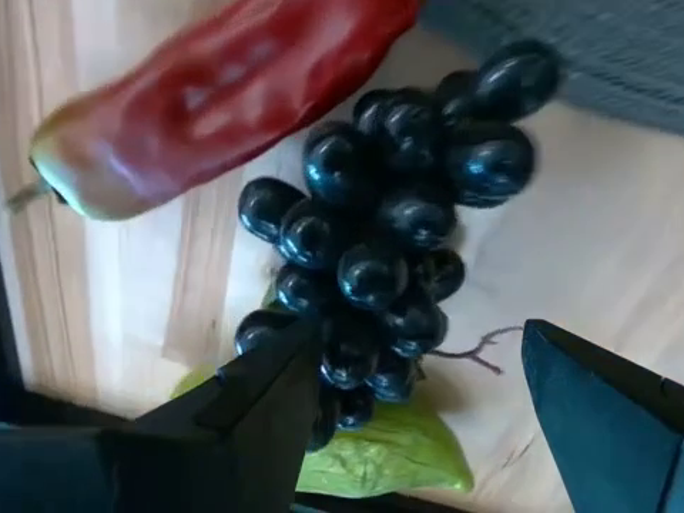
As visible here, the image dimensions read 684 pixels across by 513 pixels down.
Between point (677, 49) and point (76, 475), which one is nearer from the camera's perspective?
point (76, 475)

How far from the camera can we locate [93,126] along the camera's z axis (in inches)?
4.90

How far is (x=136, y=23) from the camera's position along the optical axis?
0.466 ft

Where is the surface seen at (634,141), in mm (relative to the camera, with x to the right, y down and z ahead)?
(88, -35, 130)

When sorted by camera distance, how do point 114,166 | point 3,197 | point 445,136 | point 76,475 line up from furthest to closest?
point 3,197 > point 114,166 > point 445,136 > point 76,475

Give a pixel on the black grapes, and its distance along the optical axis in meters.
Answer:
(386, 234), 0.110 meters

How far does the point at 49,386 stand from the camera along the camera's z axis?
239 millimetres

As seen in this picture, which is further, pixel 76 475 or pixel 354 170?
pixel 354 170

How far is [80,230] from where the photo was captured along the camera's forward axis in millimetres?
189

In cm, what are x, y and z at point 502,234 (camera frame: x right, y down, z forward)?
(5.6, -0.8, 15.5)

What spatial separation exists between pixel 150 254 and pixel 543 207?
0.149m

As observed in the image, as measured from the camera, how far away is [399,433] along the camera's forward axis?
0.172m

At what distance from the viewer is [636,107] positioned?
12.4 centimetres

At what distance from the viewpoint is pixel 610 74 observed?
12.1 cm

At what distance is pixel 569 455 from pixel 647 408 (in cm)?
2.5

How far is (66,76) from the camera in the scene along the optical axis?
0.511ft

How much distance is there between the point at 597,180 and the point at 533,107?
0.055 meters

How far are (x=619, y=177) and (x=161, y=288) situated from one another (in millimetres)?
176
